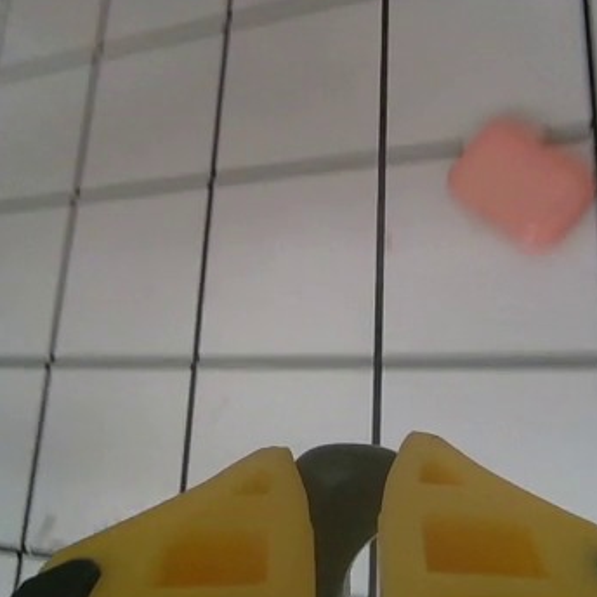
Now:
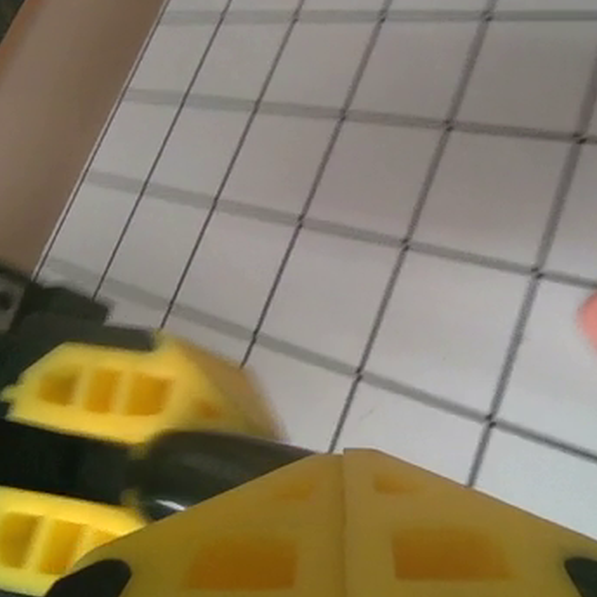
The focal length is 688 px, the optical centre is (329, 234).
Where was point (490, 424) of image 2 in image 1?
[378, 367]
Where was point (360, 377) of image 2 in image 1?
[197, 365]
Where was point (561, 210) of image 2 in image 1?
[390, 76]
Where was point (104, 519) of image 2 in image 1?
out of view
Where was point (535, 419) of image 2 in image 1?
[434, 340]
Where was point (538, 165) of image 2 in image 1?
[348, 35]
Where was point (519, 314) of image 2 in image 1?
[376, 217]
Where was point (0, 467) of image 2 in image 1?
out of view
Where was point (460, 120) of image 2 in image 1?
[240, 12]
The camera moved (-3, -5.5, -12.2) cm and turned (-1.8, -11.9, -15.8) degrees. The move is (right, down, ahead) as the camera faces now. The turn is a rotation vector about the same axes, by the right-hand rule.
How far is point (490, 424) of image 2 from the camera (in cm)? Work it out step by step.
Same point in image 1: (378, 367)
Lens distortion: small
With the camera's turn undone = (378, 367) rotated by (1.8, 11.9, 15.8) degrees = (486, 377)
Disparity in y = 377 - 424 = -47 px
Pixels from centre = 377 - 234 = 143 px
Depth = (focal length * move down - pixels from centre * move ahead) / disparity = (688 * (-5.5) - 143 * (-12.2)) / (-47) = (-3784 - (-1744.6)) / (-47) = -2039.4 / (-47) = 43.4 cm
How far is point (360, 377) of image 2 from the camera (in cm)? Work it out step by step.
Same point in image 1: (197, 365)
Lens distortion: small
With the camera's turn undone = (197, 365) rotated by (1.8, 11.9, 15.8) degrees = (313, 320)
Disparity in y = 320 - 377 = -57 px
Pixels from centre = 320 - 234 = 86 px
Depth = (focal length * move down - pixels from centre * move ahead) / disparity = (688 * (-5.5) - 86 * (-12.2)) / (-57) = (-3784 - (-1049.2)) / (-57) = -2734.8 / (-57) = 48.0 cm
